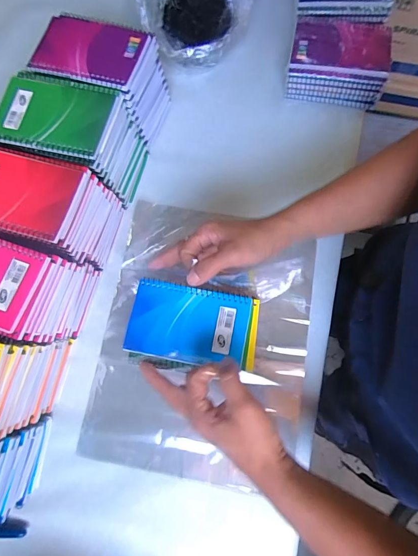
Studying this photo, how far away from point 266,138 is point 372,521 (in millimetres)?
463

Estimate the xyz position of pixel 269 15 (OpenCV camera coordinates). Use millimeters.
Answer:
(97, -420, 519)

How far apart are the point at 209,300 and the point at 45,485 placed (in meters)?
0.290

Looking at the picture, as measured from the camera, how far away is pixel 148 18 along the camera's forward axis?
0.453 meters

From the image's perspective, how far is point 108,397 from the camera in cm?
42.8

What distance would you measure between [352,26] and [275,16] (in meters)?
0.124

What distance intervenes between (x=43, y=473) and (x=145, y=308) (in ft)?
0.771

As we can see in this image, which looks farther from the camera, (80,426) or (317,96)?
(317,96)

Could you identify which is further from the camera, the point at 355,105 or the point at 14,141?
the point at 355,105

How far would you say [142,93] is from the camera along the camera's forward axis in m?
0.420

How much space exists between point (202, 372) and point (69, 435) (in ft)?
0.696

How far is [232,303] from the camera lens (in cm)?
38.5

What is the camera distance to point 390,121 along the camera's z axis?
0.888 metres

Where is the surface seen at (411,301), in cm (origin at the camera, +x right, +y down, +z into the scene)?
(15.8, 1.8, 26.1)

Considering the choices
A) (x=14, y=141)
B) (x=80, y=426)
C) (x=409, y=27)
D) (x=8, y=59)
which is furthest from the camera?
(x=409, y=27)

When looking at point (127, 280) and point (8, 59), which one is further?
point (8, 59)

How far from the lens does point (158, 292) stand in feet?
1.292

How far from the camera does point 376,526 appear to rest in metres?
0.280

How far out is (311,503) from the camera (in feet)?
0.917

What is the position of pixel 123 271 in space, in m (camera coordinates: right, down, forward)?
(-0.114, -0.009, 0.461)

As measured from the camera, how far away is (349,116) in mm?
483

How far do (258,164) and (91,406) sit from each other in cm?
39.0

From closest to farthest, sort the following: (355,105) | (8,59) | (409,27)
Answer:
(355,105) < (8,59) < (409,27)
